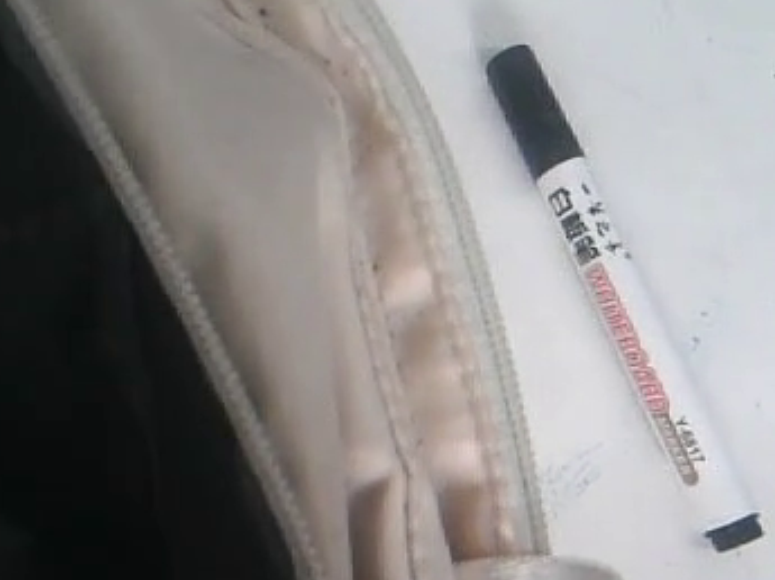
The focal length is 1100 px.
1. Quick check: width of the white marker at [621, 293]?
1.3 centimeters
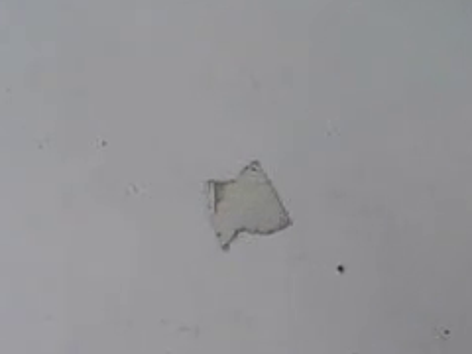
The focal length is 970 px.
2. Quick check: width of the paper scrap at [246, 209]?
2.0 centimeters
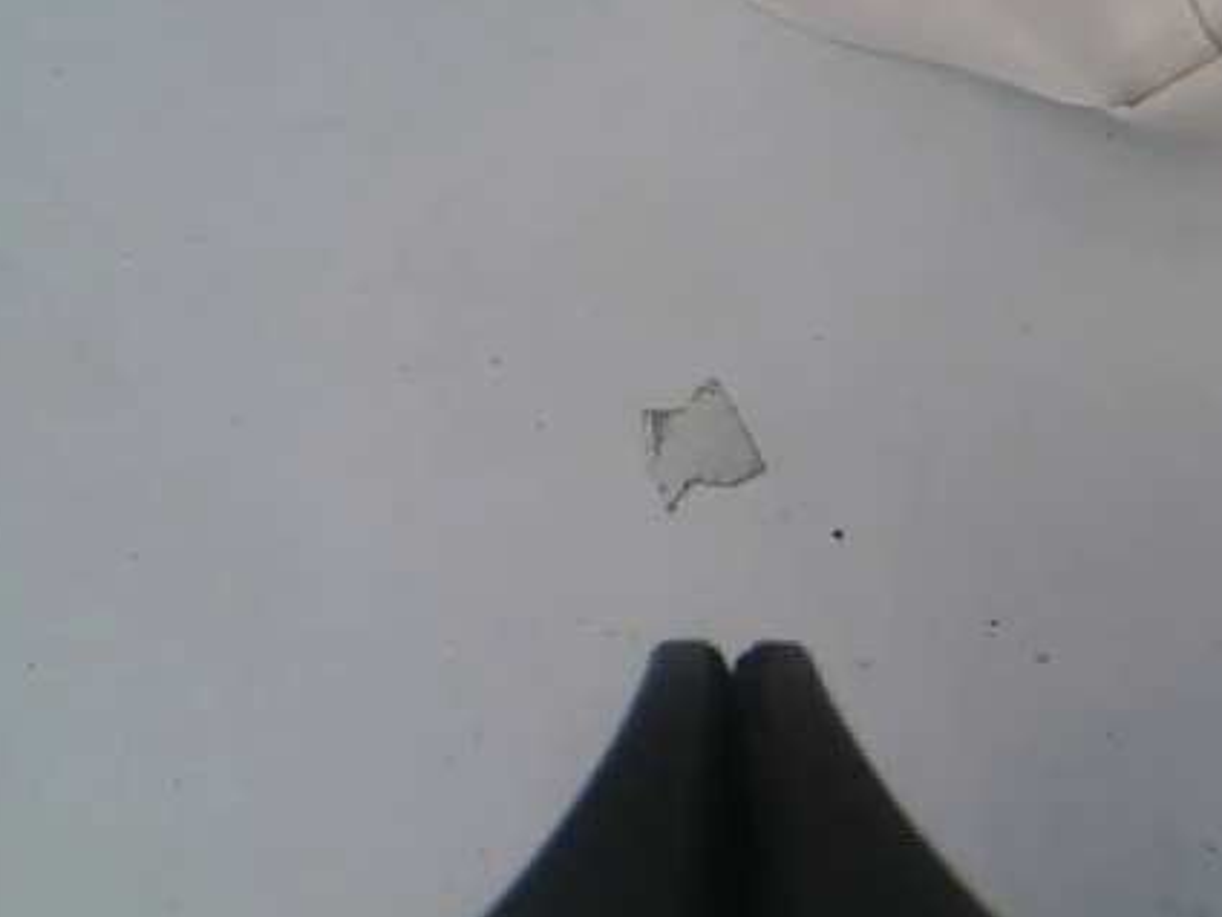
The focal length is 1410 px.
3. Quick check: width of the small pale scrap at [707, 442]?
2.1 centimeters
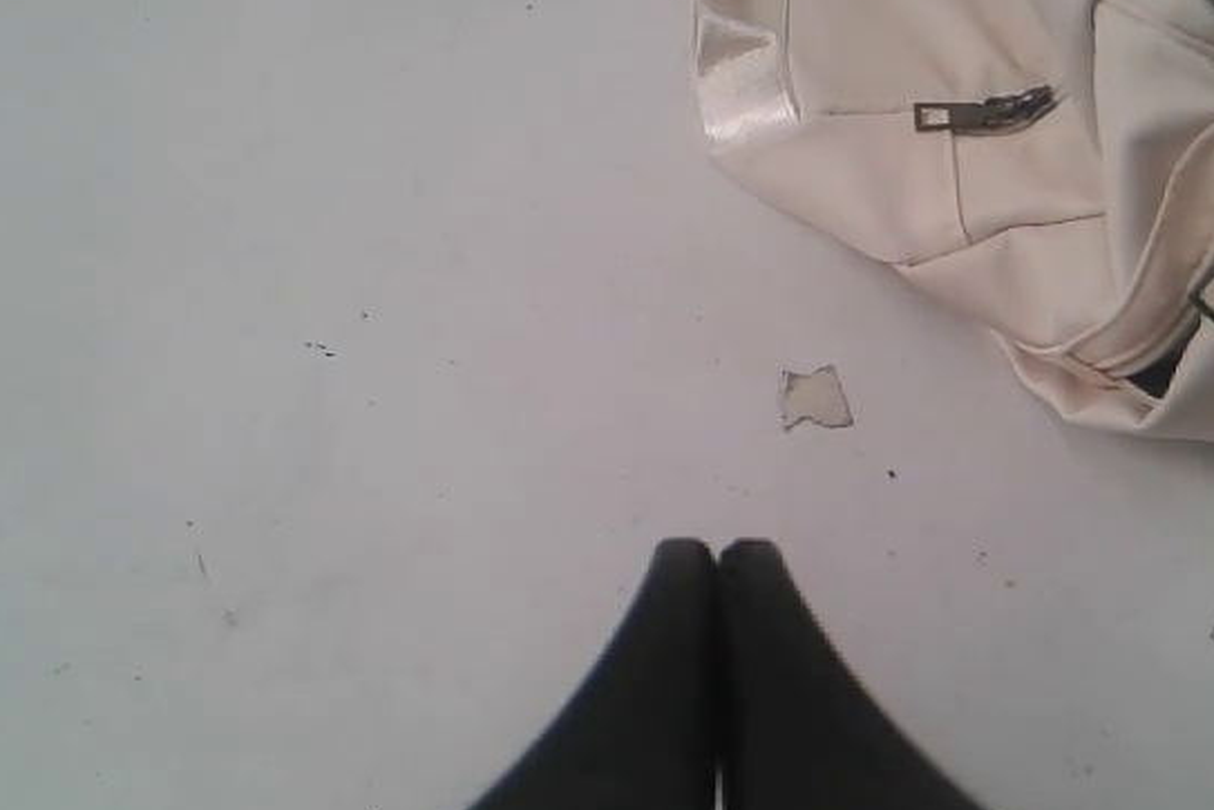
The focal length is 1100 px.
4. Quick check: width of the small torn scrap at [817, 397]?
2.0 centimeters
